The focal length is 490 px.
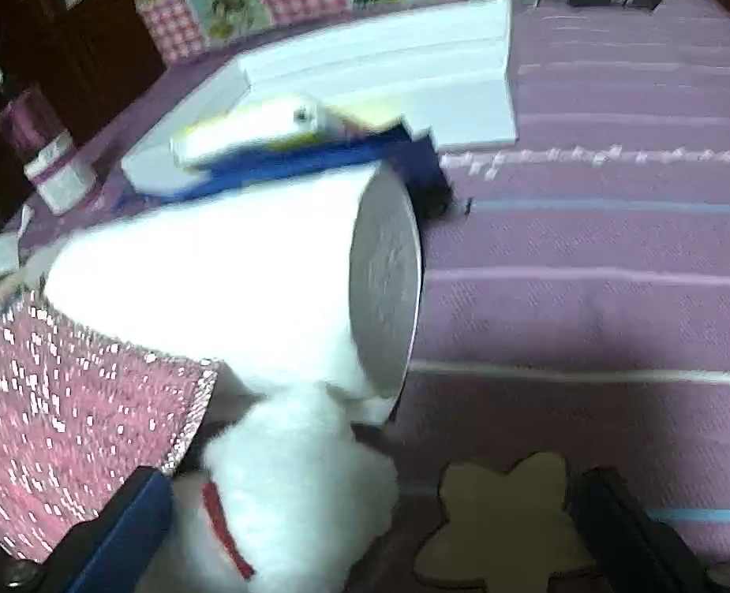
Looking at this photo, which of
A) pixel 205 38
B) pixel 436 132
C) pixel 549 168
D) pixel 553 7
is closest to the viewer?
pixel 549 168

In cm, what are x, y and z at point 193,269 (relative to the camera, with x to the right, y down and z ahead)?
(-5.1, -0.9, 13.9)

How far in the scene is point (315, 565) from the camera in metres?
0.093

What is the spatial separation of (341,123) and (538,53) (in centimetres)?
24.3

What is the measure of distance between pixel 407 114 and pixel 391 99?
0.012 metres

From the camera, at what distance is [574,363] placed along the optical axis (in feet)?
0.460

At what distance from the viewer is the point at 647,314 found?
14.3cm

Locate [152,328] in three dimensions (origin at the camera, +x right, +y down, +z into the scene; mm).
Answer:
(-68, 9, 144)

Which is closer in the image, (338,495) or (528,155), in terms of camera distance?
(338,495)

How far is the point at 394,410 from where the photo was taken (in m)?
0.150

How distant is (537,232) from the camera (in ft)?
0.611

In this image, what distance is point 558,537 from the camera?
0.105 m

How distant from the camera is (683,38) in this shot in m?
0.297

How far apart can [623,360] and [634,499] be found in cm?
6.4

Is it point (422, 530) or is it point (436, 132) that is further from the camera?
point (436, 132)

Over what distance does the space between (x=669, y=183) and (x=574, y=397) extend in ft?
0.400

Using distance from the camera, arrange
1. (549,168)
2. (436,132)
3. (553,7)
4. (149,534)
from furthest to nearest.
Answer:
(553,7)
(436,132)
(549,168)
(149,534)

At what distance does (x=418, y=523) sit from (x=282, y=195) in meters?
0.102

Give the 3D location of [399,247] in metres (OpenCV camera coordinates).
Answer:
(0.011, -0.016, 0.160)

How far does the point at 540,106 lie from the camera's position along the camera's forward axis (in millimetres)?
260

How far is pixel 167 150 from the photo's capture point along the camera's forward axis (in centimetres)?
29.5

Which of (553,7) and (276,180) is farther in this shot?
(553,7)

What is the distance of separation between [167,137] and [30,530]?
33.0 cm
